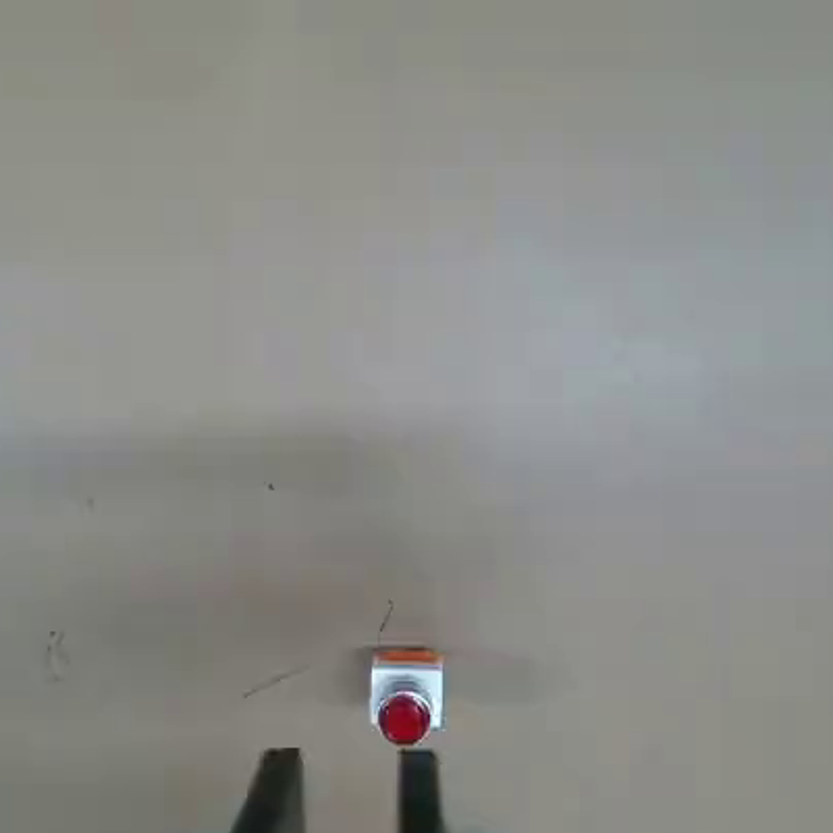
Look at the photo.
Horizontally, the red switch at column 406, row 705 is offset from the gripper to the right.
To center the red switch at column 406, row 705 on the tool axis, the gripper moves 1 cm to the right and 7 cm down.
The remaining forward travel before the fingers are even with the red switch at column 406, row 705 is 22 cm.
